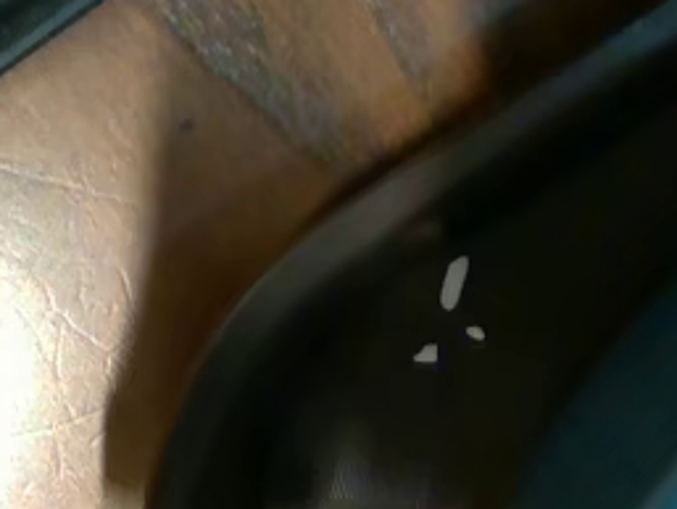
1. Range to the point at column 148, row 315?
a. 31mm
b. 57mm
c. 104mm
c. 104mm
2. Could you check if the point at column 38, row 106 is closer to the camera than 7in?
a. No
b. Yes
b. Yes
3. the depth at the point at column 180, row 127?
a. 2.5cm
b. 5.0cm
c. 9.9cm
c. 9.9cm
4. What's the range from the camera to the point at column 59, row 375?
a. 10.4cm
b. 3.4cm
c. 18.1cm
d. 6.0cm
a. 10.4cm
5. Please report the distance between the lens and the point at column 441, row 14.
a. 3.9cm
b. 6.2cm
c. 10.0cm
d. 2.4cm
c. 10.0cm
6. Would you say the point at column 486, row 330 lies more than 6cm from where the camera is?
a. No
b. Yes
b. Yes
